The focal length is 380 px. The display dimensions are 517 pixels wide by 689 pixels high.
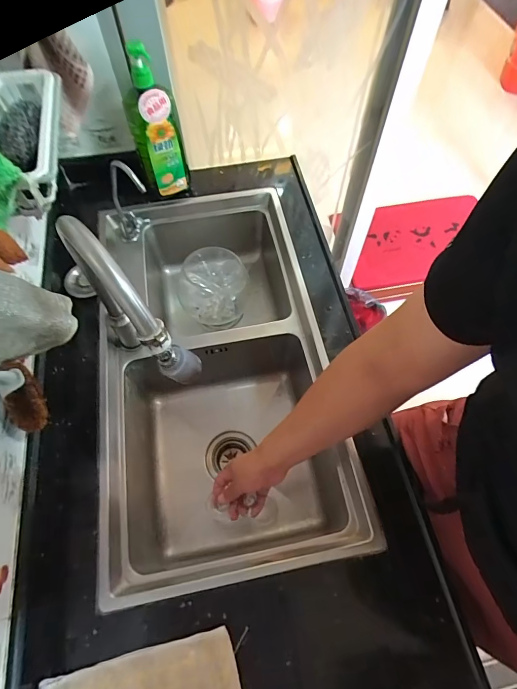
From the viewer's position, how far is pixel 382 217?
68.90 inches

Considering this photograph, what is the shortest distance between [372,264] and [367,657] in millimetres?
1500

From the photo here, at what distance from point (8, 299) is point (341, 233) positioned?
1055 mm

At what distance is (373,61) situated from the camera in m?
0.77

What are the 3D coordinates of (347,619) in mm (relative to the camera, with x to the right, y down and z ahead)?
(117, 362, 499)

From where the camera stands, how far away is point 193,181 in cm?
85.5

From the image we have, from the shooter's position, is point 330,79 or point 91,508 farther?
point 330,79

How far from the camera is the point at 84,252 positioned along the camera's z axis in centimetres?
38.5

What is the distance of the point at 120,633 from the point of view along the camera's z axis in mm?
491

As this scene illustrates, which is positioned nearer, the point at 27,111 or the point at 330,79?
the point at 27,111

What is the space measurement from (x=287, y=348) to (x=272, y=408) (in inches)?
6.15

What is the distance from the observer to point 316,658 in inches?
18.96

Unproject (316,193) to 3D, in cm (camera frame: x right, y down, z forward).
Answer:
(16.1, -42.4, 106.4)

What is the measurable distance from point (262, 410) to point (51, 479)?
0.42 m

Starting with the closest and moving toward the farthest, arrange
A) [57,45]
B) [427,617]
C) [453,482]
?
[453,482]
[427,617]
[57,45]

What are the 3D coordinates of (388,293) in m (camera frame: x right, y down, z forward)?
(0.551, -0.217, 1.615)

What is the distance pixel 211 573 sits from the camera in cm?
53.0

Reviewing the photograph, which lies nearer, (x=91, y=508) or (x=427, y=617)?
(x=427, y=617)

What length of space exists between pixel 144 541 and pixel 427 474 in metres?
0.49

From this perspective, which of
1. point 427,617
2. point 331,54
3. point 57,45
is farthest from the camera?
point 331,54

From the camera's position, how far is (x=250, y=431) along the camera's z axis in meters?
0.83

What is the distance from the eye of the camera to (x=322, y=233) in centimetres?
122.8

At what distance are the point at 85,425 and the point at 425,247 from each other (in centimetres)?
163.9
